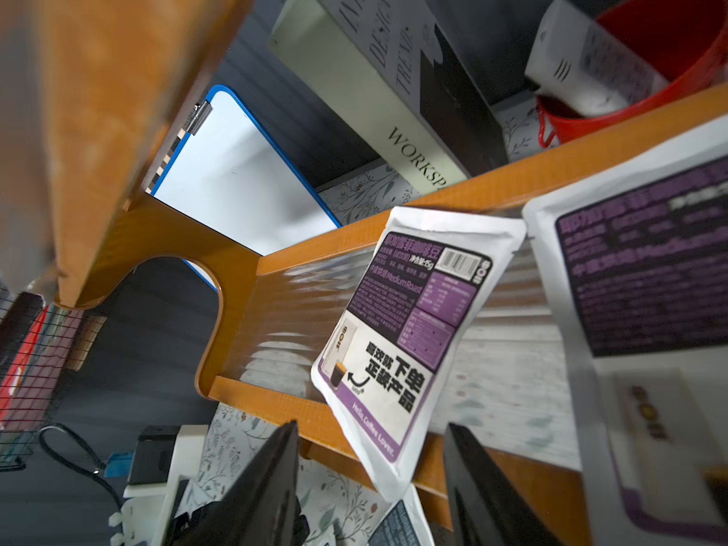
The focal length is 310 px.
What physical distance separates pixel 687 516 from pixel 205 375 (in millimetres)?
340

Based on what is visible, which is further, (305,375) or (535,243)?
(305,375)

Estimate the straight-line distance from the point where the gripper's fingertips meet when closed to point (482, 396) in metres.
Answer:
0.047

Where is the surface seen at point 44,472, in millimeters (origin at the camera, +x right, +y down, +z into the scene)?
(-527, 308, 530)

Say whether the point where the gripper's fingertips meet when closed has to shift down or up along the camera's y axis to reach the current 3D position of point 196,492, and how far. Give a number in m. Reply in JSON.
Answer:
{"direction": "down", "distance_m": 0.320}

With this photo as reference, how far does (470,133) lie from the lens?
0.285 metres

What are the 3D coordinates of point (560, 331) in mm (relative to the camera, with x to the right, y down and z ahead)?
(70, 19, 106)

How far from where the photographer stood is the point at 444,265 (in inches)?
6.13

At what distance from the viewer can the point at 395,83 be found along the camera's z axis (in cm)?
19.7

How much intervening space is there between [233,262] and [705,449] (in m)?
0.357

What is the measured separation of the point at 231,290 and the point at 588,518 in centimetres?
33.2

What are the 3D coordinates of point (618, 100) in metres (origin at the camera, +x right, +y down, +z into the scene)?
(0.167, -0.105, 0.192)

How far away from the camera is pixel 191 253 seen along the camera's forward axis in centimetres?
31.2

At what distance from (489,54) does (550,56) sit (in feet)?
0.744

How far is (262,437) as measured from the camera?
0.493 meters

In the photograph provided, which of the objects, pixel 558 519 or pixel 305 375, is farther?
pixel 305 375

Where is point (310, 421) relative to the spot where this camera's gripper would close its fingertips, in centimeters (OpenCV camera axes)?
(-3.6, 3.5, 9.4)

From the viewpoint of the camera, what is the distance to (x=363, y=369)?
0.168 metres

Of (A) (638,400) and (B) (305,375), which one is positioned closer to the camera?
(A) (638,400)

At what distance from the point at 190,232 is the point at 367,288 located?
0.214m

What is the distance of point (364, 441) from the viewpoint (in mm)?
150

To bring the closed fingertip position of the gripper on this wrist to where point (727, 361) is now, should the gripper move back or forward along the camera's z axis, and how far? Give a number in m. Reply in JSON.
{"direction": "back", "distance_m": 0.021}

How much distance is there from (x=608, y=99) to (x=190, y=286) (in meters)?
0.725

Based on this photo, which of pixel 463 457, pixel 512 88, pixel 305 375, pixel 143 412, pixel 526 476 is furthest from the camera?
pixel 143 412

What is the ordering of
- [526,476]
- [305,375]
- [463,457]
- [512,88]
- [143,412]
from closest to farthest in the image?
[463,457] < [526,476] < [305,375] < [512,88] < [143,412]

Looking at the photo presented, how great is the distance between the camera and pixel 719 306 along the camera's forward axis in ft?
0.261

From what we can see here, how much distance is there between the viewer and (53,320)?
0.420 meters
